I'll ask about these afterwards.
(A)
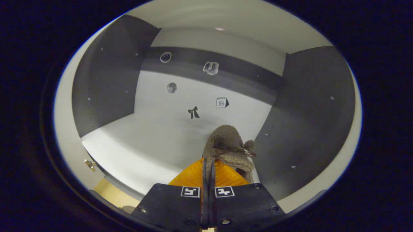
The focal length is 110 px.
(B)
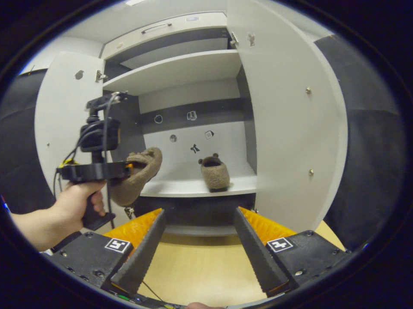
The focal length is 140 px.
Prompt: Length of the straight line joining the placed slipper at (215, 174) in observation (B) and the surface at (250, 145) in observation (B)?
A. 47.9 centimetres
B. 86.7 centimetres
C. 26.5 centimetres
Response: C

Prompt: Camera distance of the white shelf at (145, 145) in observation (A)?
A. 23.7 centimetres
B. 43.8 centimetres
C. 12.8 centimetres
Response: A

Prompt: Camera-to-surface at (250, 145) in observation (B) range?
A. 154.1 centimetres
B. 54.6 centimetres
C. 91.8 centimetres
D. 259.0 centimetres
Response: B

